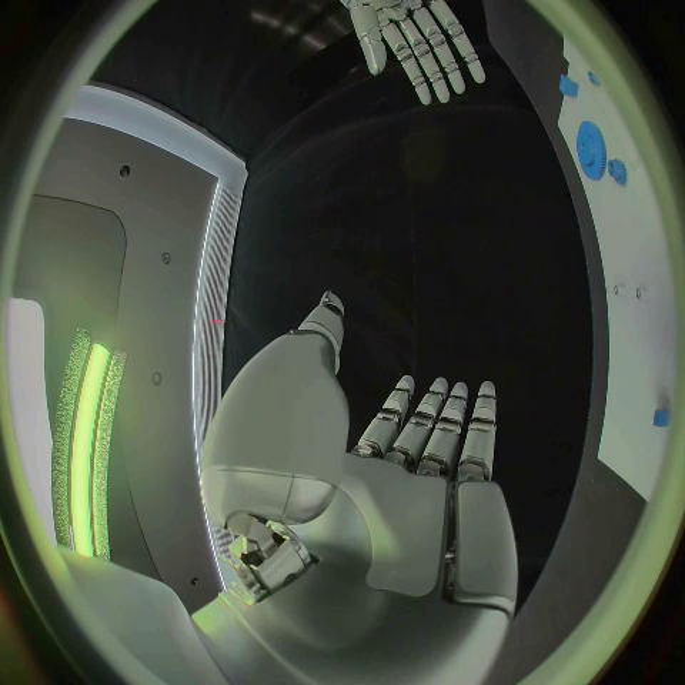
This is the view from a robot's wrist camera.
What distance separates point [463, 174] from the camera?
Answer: About 39.2 cm from the camera.
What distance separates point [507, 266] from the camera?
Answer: About 33.9 cm from the camera.
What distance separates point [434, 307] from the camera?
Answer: About 43.7 cm from the camera.
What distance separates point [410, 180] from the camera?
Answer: About 47.8 cm from the camera.
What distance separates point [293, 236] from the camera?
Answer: About 74.6 cm from the camera.
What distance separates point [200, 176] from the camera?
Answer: About 87.2 cm from the camera.
